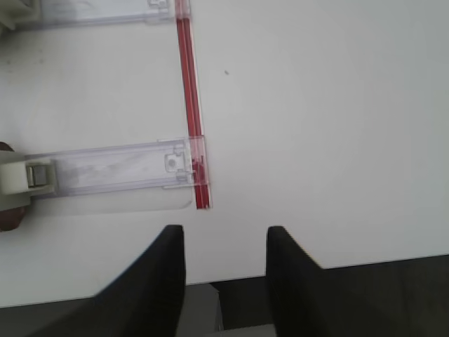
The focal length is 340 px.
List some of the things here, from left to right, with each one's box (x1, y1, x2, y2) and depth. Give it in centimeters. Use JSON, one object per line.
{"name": "clear plastic rail", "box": [25, 137, 208, 197], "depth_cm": 26.3}
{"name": "red strip", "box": [175, 0, 210, 209], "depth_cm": 26.8}

